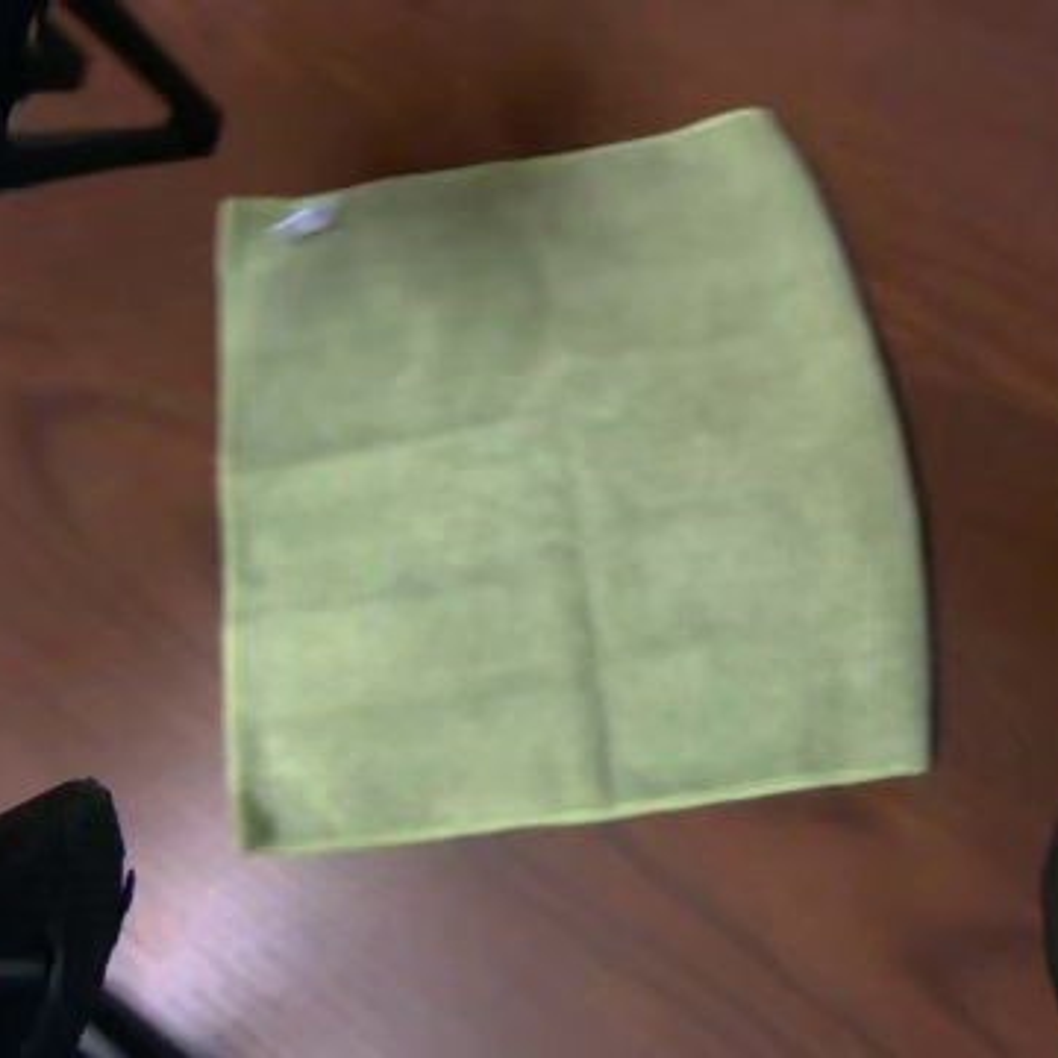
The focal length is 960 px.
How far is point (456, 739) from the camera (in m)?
0.37
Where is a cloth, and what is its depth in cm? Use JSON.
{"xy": [574, 583], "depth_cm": 39.2}
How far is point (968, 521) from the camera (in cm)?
38.9
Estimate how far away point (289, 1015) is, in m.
0.35
